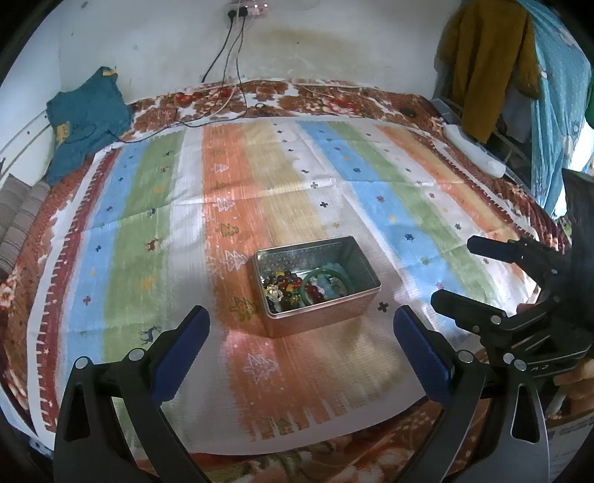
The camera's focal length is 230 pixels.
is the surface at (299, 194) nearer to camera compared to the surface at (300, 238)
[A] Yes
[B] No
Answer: B
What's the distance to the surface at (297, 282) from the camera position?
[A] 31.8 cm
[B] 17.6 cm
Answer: A
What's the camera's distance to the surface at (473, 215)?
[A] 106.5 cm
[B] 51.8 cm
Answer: B
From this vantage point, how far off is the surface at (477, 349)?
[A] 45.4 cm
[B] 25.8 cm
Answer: B
